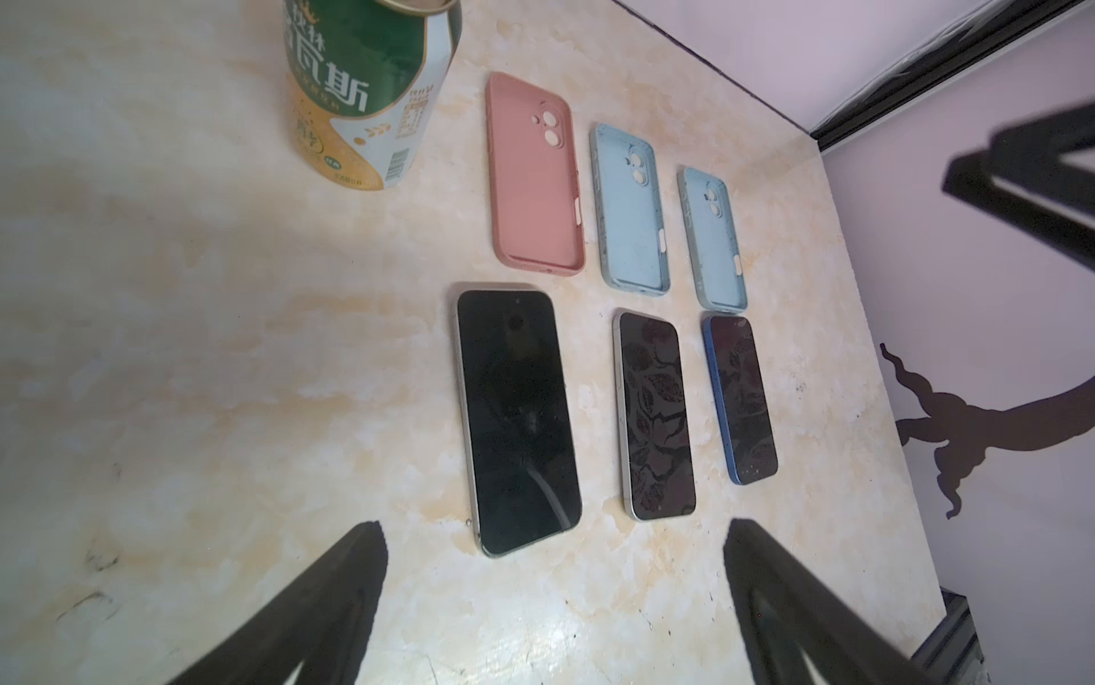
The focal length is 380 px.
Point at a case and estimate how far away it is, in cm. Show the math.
Position in the image: (625, 169)
Endpoints: (619, 129), (637, 292)
Apparent size = sqrt((637 - 619)^2 + (292 - 129)^2) = 164 px
True size: about 15.3 cm
Depth = focal length * true size / apparent size = 380 * 15.3 / 164 = 35.5 cm
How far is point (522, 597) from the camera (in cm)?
22.3
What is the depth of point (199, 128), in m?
0.19
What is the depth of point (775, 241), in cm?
50.6
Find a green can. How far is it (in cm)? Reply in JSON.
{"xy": [370, 51], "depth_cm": 14.3}
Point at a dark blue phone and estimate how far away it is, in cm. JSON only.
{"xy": [728, 331], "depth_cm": 38.1}
